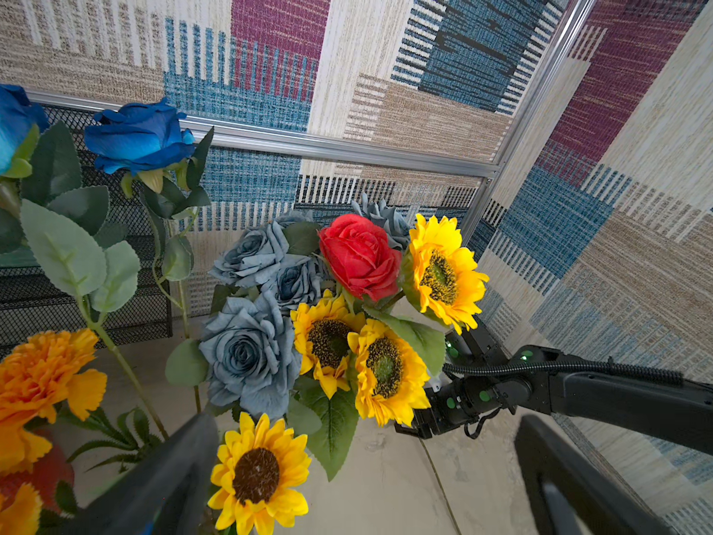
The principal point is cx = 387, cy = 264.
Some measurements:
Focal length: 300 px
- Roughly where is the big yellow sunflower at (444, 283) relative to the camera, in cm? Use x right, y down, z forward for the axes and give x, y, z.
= 5.5, 1.7, 24.1
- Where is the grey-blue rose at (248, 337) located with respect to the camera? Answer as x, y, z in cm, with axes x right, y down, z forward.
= -10.3, 5.8, 24.2
